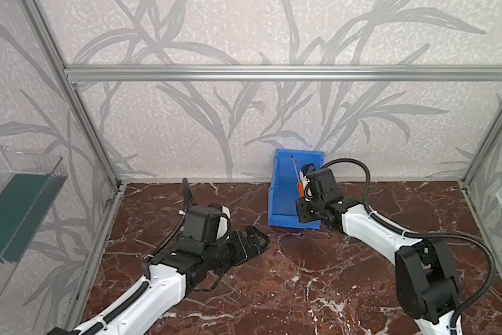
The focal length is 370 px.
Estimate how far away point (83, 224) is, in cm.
109.8
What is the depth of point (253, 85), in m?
1.014
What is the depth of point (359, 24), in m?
0.895
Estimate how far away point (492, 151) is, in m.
1.146
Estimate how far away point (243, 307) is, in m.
0.956
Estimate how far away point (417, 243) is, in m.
0.644
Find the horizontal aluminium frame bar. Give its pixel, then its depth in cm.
(72, 73), 95.5 cm
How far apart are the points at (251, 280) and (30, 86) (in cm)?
70.9
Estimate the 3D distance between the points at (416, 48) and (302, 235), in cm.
57.8
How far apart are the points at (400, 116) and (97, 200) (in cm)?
97.7
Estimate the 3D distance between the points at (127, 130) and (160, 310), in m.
0.736
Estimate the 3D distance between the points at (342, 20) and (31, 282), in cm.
96.6
